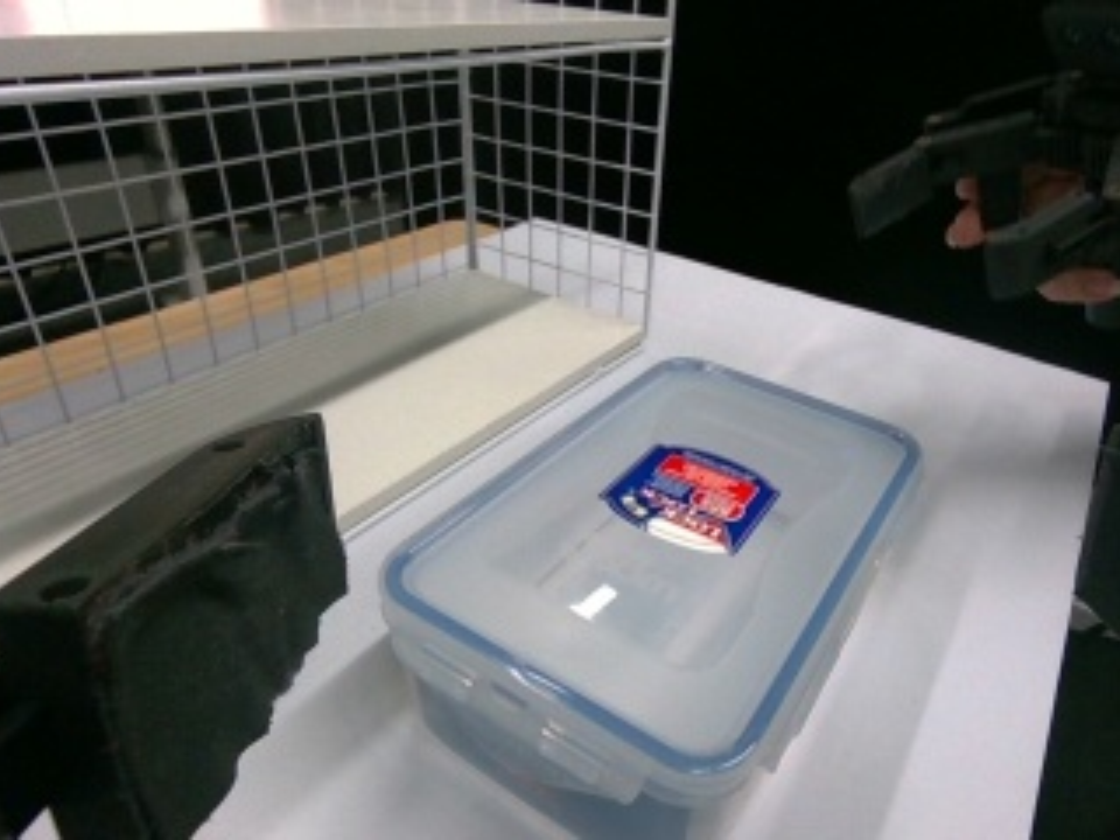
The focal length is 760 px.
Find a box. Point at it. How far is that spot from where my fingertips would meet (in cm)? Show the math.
Where the fingertips would meet: at (701, 470), depth ≈ 11.4 cm
Box: at (649, 565), depth ≈ 23.4 cm
Ahead = object depth − fingertip depth = 23.4 − 11.4 = 12.0 cm
Right of the fingertips ≈ -0.6 cm
Down from the fingertips ≈ 3.7 cm
Total distance = √(ahead² + right² + down²) = √(12.0² + (-0.6)² + 3.7²) = 12.6 cm
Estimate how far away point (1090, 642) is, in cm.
31.4
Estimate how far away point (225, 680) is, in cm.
6.8
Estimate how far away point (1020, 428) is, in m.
0.456
